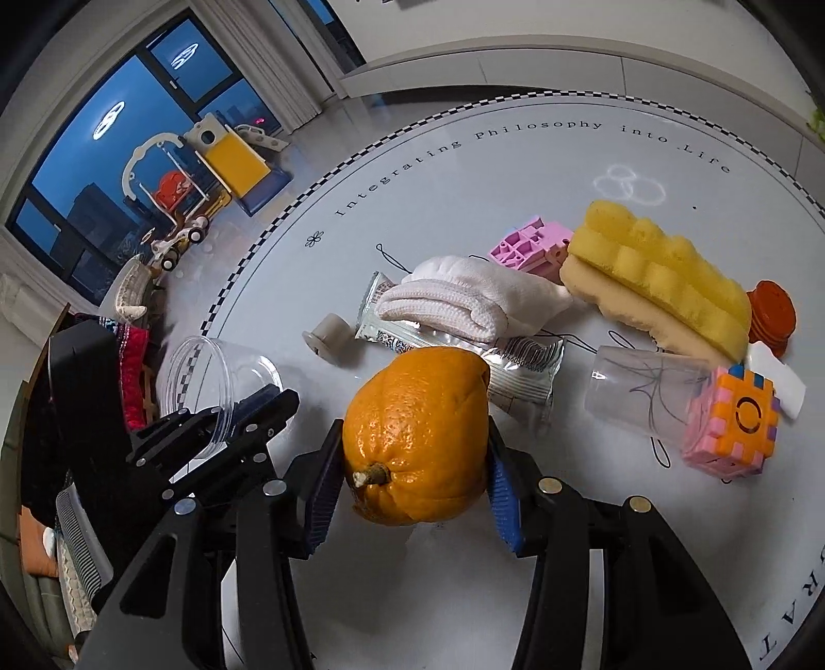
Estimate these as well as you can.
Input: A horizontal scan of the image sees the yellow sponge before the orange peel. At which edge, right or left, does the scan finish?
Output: left
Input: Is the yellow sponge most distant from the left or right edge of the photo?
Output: left
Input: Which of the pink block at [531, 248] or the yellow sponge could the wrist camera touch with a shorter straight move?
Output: the yellow sponge
